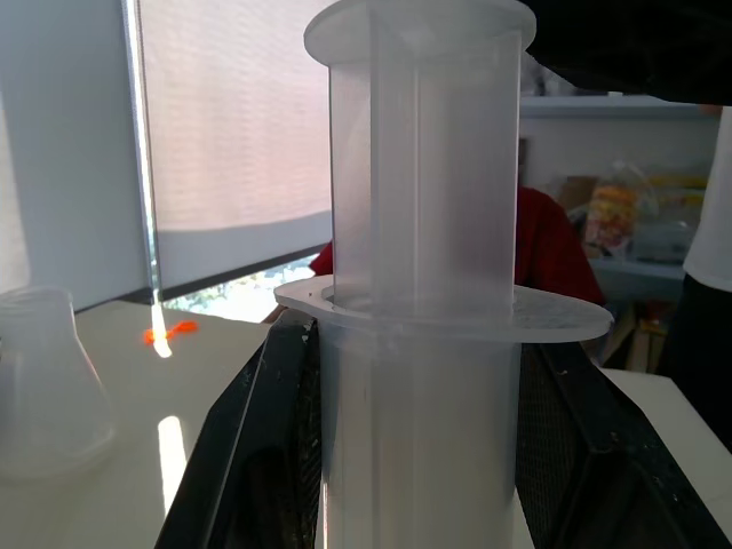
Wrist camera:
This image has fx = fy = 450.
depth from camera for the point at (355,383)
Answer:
About 7.6 centimetres.
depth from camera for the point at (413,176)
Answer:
About 7.3 centimetres.
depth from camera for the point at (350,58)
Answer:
About 7.7 centimetres.
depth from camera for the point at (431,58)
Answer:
About 7.1 centimetres.
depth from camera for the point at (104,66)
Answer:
About 82.2 centimetres.
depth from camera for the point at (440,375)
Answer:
About 7.2 centimetres.
